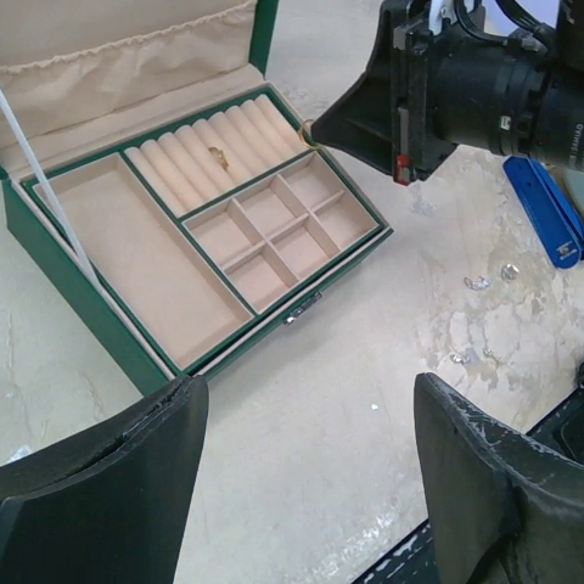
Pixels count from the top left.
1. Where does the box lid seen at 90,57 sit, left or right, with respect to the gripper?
left
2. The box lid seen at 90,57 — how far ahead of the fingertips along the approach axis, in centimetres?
24.4
